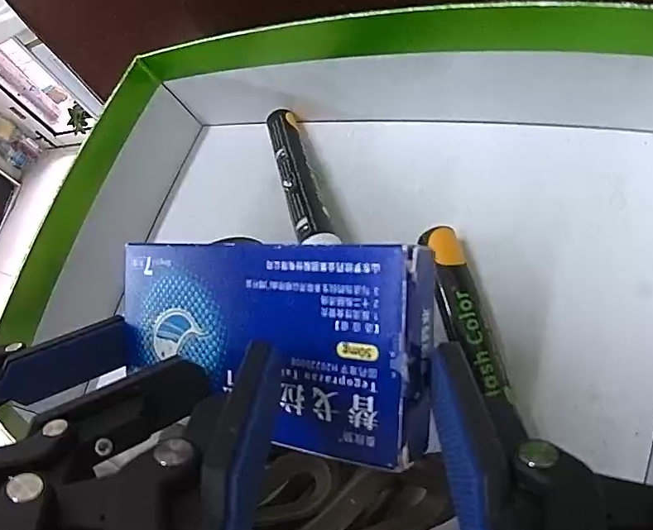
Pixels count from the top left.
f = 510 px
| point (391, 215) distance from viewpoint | 0.216 m. |
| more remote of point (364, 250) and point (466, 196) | Point (466, 196). |
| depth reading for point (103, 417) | 0.116 m. |
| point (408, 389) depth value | 0.114 m. |
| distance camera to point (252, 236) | 0.247 m. |
